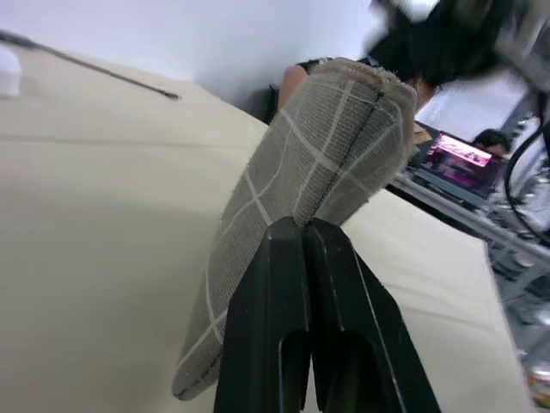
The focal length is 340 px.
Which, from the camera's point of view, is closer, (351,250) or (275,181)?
(351,250)

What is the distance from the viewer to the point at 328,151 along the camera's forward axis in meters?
0.089

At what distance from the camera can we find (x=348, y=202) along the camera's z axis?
9.8 cm

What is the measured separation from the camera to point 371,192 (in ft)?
0.331

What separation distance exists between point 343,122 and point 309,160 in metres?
0.014

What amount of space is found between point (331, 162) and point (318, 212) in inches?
0.56

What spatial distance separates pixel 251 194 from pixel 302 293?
7.9cm

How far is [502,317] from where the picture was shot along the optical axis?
0.388 m

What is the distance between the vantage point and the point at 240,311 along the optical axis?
0.207ft

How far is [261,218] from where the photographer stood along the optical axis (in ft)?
0.393

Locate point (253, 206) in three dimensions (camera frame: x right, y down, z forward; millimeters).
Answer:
(-8, -1, 131)

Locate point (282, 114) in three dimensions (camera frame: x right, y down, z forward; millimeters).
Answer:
(3, -39, 142)

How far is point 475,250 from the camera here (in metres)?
0.594

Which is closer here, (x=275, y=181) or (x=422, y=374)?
(x=422, y=374)

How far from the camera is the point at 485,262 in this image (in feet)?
1.822

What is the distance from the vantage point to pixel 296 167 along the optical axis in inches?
4.03

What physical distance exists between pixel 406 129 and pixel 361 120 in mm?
13

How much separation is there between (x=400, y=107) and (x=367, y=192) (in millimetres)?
26

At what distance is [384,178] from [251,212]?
0.171ft

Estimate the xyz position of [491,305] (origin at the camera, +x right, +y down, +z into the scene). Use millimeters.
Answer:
(265, 119, 406)
